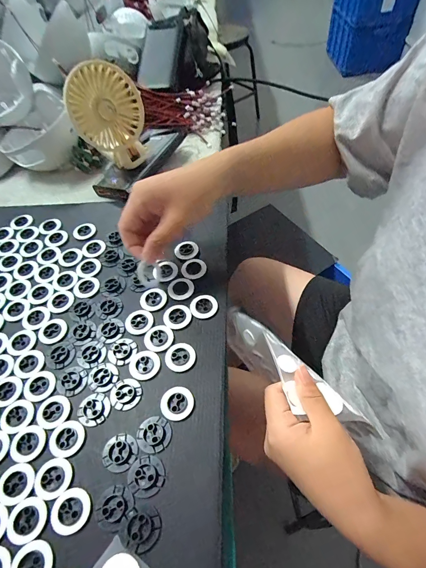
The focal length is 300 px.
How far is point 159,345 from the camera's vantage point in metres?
0.284

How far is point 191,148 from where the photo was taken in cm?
51.7

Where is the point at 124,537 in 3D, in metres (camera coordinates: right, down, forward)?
(-0.061, 0.177, 0.192)

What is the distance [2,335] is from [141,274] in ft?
0.501

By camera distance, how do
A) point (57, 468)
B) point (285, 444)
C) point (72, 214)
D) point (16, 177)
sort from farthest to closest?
point (16, 177) > point (72, 214) > point (57, 468) > point (285, 444)

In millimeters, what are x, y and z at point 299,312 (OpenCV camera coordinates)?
(176, 61, 588)

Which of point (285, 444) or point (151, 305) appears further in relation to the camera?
point (151, 305)

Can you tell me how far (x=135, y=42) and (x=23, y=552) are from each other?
0.839m

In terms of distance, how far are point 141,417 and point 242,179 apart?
0.247 metres

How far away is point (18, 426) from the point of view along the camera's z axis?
0.250 meters

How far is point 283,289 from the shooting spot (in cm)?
69.7

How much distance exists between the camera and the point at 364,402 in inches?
13.31

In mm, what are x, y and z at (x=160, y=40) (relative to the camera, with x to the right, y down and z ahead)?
(-98, -459, 622)

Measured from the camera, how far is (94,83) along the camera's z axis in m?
0.384

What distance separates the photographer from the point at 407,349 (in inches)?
8.90

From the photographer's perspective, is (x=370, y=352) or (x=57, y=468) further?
(x=370, y=352)

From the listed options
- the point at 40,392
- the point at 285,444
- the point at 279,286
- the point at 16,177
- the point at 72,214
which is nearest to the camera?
the point at 285,444

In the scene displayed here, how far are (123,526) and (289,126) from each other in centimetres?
41.3

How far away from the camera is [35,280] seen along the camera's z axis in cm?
35.3

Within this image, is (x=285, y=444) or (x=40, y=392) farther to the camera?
(x=40, y=392)

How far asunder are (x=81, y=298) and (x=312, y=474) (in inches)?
10.98

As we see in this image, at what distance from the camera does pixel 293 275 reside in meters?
0.689

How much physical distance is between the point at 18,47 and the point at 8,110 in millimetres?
139
